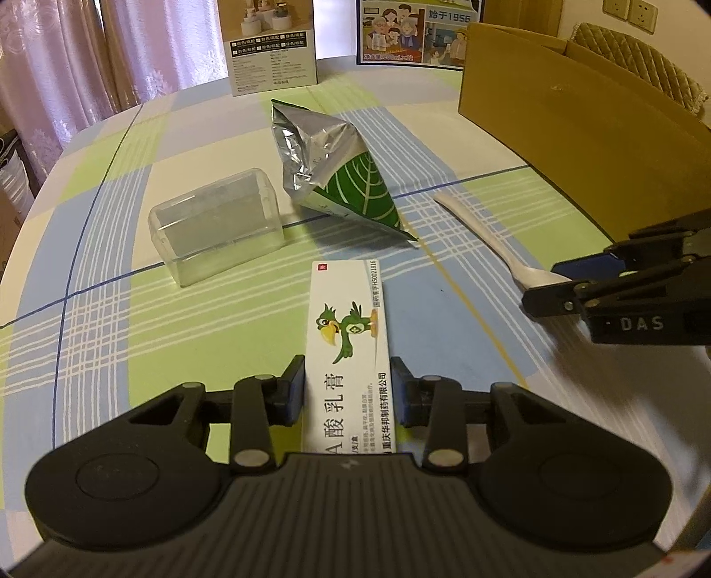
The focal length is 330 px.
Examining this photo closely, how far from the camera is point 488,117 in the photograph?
33.0 centimetres

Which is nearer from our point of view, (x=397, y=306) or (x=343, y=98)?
(x=397, y=306)

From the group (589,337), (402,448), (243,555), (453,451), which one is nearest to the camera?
(243,555)

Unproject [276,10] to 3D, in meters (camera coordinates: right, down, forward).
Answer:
(-0.102, -0.373, 0.329)

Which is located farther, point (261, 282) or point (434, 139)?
point (434, 139)

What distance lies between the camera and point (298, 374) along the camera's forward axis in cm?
13.0

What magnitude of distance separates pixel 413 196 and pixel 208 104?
0.360m

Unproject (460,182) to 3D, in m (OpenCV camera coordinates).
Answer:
(0.099, -0.092, 0.281)

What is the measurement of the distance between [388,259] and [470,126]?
24.8 centimetres

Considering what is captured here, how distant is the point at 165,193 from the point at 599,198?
1.341ft

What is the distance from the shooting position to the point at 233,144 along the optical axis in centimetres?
32.7

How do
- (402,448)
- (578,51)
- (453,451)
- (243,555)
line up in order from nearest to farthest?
1. (243,555)
2. (453,451)
3. (402,448)
4. (578,51)

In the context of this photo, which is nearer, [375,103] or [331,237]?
[331,237]

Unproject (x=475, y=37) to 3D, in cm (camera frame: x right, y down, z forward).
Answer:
(14.0, -28.0, 28.0)

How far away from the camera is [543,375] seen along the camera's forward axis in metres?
0.167

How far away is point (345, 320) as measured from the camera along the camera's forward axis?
6.25 inches

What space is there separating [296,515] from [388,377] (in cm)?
9.8

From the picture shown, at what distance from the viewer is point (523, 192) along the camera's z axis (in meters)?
0.276

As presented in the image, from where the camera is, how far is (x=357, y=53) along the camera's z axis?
0.489 meters

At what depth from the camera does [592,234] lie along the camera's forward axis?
242 mm

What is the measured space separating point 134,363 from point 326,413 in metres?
0.134

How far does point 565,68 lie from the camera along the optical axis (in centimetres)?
20.1

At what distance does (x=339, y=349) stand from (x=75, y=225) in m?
0.320
